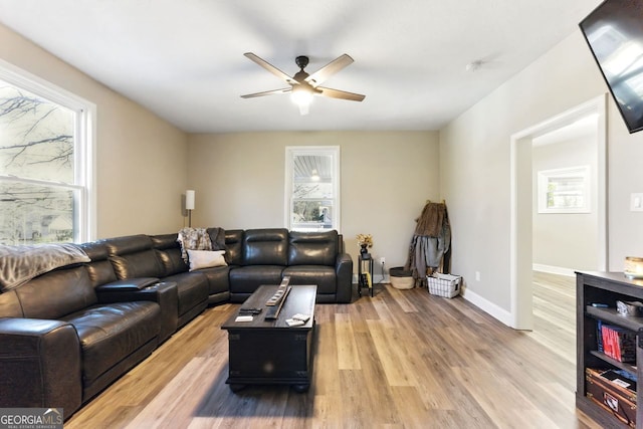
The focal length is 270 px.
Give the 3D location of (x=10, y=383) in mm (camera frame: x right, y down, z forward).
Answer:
(-1634, 887, 1428)

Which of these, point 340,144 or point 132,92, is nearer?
point 132,92

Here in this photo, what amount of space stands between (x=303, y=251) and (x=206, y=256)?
55.6 inches

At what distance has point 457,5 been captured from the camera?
1865mm

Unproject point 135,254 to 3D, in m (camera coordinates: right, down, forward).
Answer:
(-2.13, 0.46, 3.10)

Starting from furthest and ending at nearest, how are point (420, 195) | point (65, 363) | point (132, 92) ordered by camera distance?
point (420, 195) > point (132, 92) > point (65, 363)

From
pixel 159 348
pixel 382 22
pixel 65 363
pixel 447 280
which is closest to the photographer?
pixel 65 363

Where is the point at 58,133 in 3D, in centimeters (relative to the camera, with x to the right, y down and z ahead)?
(-259, -80, 268)

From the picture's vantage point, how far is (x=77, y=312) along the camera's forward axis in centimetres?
212

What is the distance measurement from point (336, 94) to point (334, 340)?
238 cm

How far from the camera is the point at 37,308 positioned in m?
1.91

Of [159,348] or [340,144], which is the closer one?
[159,348]

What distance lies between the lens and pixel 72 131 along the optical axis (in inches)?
111

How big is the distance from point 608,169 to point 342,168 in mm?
3424

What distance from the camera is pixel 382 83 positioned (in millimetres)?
3049

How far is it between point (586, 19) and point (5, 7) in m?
3.84

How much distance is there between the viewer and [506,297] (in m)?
2.97

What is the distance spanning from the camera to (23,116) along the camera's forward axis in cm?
236

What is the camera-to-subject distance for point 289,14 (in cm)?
195

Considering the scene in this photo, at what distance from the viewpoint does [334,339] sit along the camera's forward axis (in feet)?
8.61

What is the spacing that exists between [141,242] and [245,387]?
228cm

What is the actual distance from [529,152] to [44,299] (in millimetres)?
4483

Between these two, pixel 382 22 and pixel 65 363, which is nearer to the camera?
pixel 65 363
